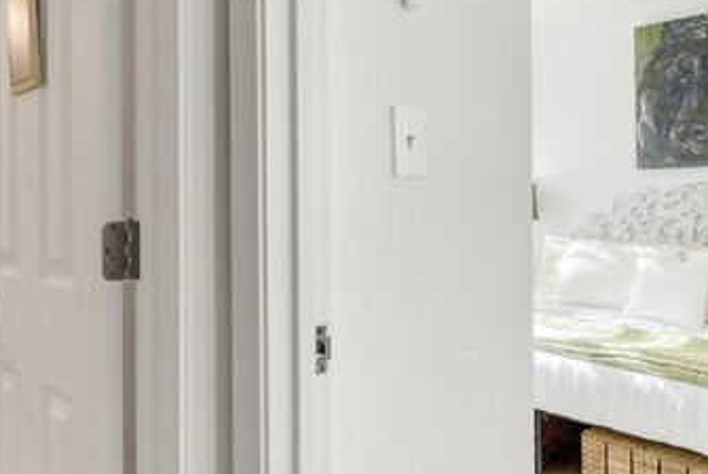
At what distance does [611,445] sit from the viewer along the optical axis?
107 inches

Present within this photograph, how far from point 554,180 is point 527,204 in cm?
370

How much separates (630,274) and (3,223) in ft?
10.7

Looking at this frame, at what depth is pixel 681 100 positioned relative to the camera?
4.24 meters

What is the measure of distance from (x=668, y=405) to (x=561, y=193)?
2731mm

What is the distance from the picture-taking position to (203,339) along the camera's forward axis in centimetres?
93

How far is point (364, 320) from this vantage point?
1.16 meters

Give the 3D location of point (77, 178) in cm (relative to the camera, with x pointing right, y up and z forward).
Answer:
(-44, 9, 105)

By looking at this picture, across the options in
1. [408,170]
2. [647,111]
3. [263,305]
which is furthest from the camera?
[647,111]

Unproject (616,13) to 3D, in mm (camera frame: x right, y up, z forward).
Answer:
(1694, 1451, 4561)

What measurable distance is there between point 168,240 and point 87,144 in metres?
0.23

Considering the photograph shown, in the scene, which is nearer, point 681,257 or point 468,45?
point 468,45

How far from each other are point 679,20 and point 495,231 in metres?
3.55

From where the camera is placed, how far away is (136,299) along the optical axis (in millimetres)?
990

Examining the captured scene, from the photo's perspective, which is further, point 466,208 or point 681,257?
point 681,257

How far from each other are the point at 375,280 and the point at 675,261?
114 inches

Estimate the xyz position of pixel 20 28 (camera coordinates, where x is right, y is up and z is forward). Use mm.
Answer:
(-630, 392, 1245)

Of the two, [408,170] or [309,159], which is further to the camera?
[408,170]

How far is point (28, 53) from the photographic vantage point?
3.94 feet

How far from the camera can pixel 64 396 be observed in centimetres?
111

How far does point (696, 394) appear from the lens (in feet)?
7.79

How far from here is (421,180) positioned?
1.26m

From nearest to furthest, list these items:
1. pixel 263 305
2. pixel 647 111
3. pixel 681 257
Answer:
pixel 263 305, pixel 681 257, pixel 647 111
